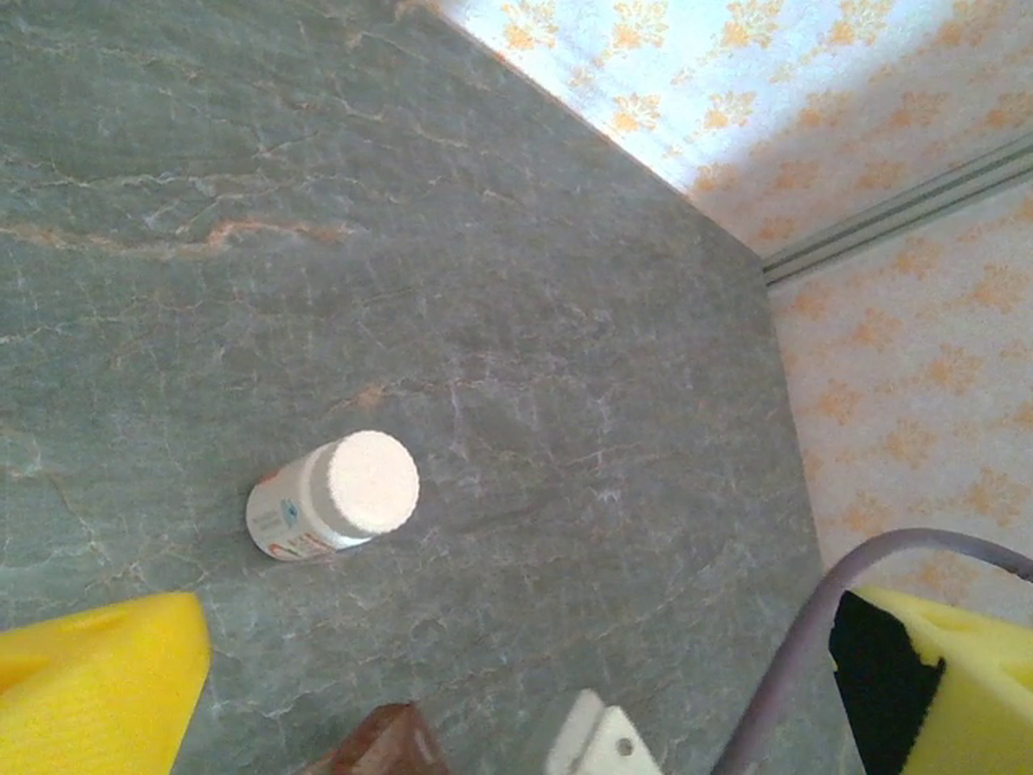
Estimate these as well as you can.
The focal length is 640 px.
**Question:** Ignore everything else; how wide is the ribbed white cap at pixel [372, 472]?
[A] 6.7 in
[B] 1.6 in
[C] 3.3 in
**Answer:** B

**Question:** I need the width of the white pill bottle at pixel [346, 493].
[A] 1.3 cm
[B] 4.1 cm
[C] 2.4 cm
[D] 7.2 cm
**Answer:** B

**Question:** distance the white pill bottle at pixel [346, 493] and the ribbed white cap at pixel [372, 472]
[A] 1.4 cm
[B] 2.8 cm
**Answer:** A

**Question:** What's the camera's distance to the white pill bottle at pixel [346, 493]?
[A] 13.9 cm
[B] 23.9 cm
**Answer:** B

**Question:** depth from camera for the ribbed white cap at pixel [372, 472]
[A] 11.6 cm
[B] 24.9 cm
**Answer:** B

